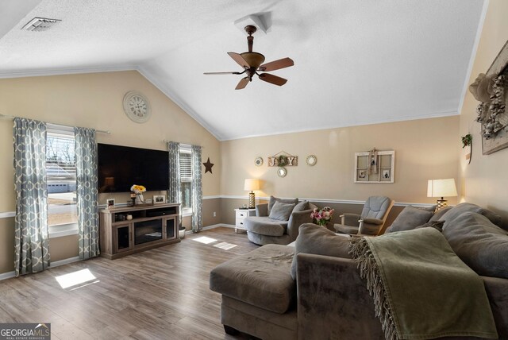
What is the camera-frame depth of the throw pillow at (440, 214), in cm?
253.1
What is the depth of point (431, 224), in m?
1.824
